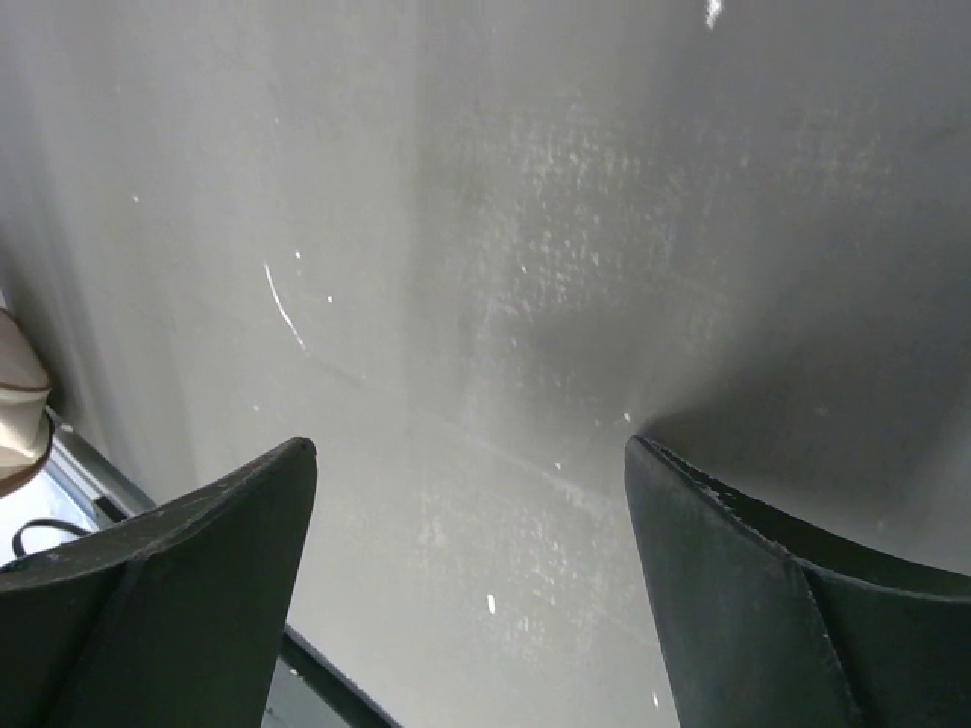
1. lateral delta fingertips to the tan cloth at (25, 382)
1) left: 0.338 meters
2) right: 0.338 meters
1
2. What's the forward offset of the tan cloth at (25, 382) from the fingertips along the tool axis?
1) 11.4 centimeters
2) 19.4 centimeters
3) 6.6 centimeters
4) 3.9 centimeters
2
